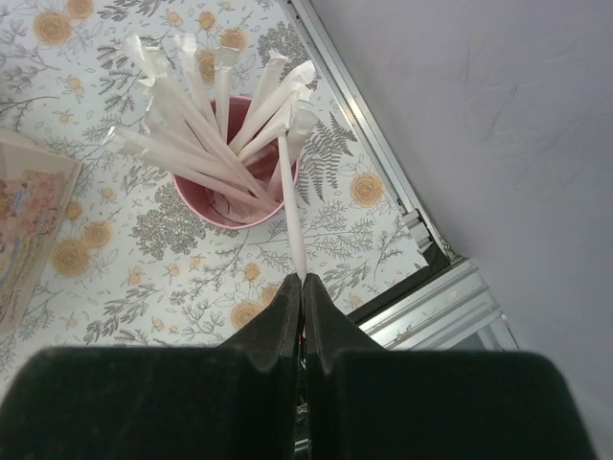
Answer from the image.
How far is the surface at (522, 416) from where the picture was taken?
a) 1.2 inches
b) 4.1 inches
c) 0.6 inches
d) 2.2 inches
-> a
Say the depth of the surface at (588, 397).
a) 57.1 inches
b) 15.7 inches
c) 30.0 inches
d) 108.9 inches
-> b
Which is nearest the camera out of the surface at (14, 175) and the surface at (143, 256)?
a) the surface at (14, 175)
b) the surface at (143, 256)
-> a
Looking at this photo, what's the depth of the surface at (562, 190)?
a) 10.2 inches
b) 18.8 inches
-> a
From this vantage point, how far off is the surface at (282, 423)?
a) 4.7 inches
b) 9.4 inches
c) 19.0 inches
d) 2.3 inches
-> d
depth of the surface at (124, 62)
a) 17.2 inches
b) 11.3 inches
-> a
